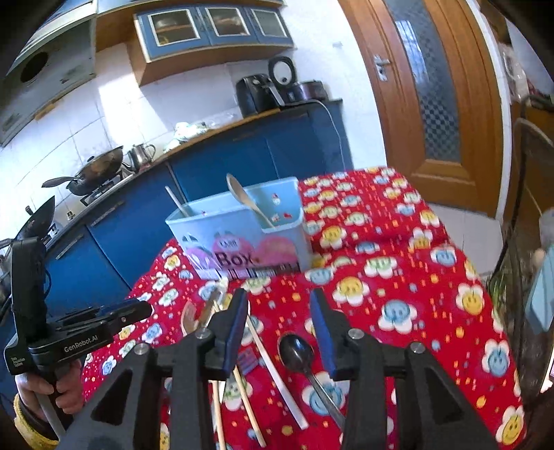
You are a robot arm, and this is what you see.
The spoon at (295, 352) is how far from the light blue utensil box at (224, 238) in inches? 6.3 in
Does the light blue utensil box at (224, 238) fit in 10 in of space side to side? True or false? True
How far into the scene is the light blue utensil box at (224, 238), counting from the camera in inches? 10.4 in
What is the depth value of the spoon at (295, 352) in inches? 6.7 in
